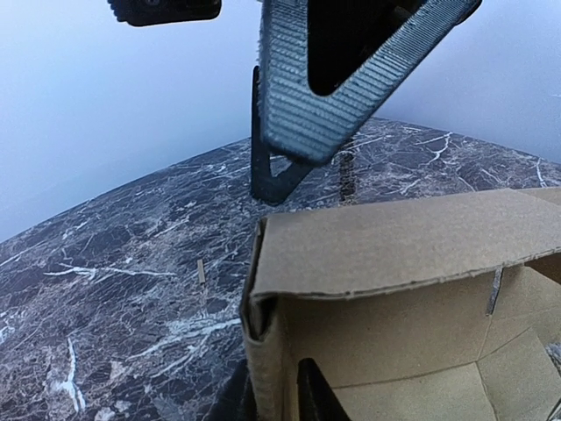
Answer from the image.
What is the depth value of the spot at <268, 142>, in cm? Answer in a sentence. That's 6.2cm.
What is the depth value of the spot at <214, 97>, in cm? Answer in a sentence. That's 53.3cm.
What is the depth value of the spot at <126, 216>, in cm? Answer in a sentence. That's 35.0cm.
